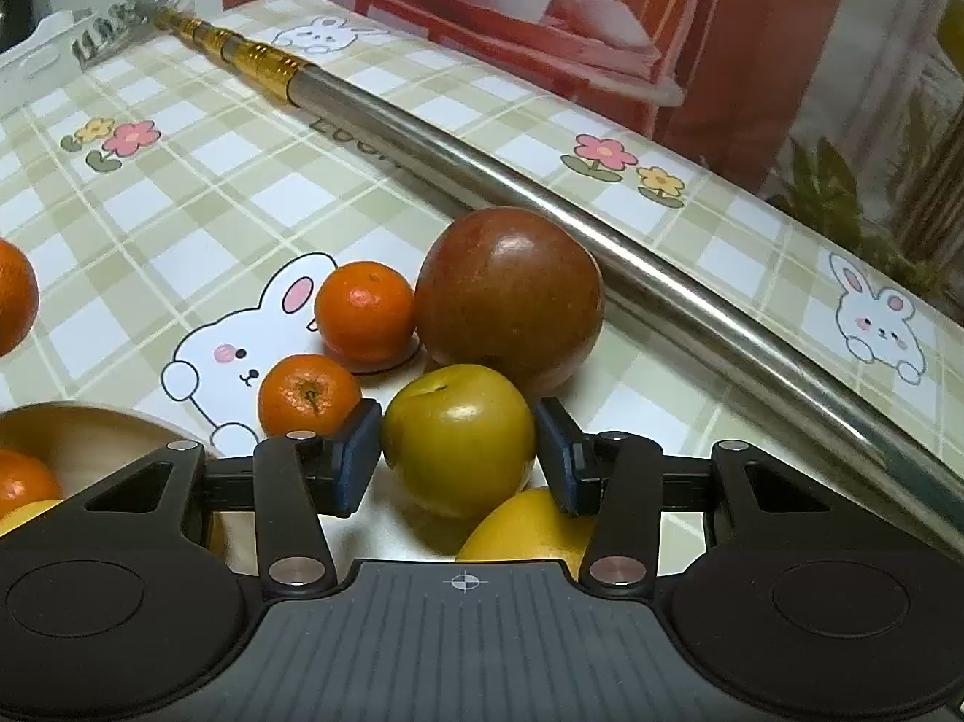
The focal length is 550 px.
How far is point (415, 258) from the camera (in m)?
0.245
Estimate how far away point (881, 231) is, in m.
0.417
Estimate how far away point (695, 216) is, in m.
0.290
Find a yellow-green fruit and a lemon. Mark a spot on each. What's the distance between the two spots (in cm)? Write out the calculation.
Yellow-green fruit: at (457, 430), depth ≈ 12.9 cm
Lemon: at (526, 529), depth ≈ 11.7 cm
Difference across the image ≈ 2.7 cm
Depth difference = 12.9 - 11.7 = 1.2 cm
Distance = √(difference across the image² + depth difference²) = √(2.7² + 1.2²) = 3.0 cm
